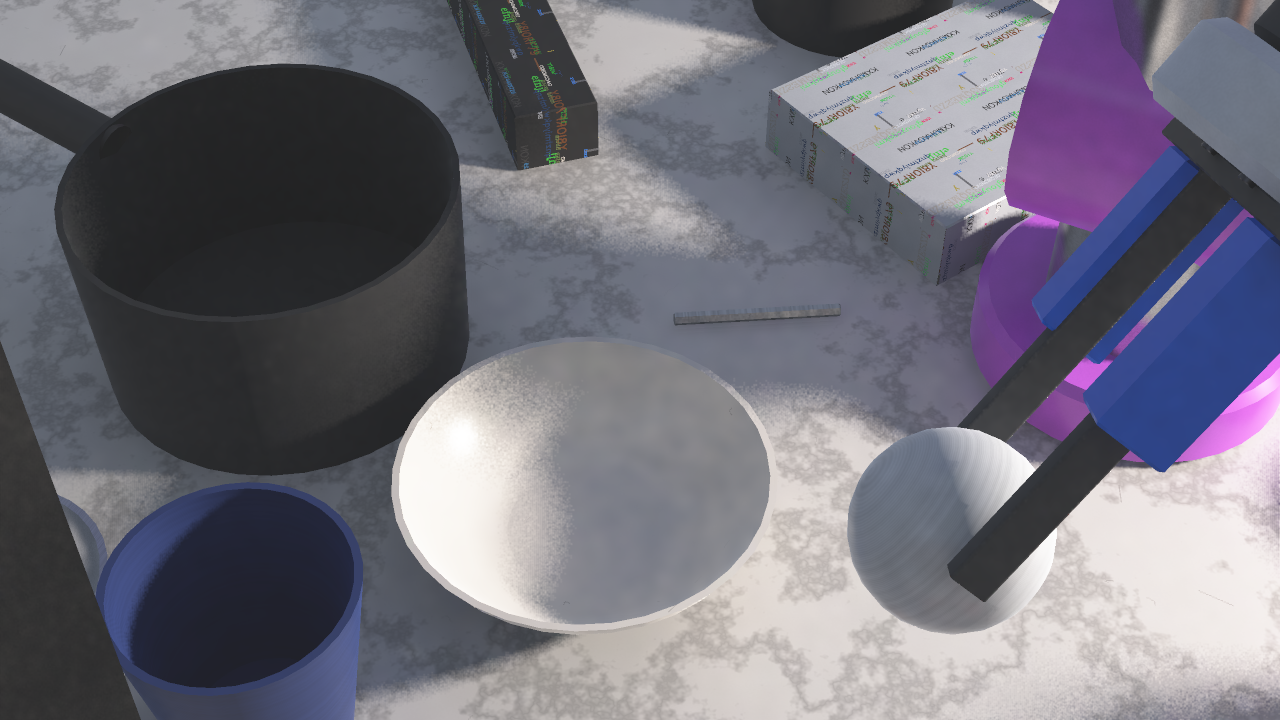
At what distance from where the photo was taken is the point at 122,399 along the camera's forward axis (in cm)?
75.4

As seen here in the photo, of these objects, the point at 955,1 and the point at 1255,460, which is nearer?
the point at 1255,460

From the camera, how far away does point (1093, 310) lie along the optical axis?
0.467 meters

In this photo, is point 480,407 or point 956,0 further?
point 956,0

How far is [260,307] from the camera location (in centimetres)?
81.1

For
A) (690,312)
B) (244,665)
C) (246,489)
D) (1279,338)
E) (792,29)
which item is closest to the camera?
(1279,338)

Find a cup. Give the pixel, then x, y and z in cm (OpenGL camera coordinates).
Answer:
(238, 606), at (-15.2, -9.3, -65.4)

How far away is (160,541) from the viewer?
617 millimetres

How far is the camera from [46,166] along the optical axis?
2.919 feet

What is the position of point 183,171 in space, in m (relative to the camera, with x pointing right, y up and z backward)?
(-0.214, 0.088, -0.808)

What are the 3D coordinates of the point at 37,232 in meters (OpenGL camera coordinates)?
(-0.298, 0.063, -0.854)

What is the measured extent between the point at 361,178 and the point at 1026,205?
0.316 m

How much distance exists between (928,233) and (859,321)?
5.3 centimetres

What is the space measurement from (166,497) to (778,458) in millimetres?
263

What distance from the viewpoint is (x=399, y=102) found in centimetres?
78.1

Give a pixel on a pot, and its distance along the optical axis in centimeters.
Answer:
(262, 239), 84.5 centimeters

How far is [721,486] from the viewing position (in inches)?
28.32

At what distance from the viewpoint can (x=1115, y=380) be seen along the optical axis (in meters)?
0.405

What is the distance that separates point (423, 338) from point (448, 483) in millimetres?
64
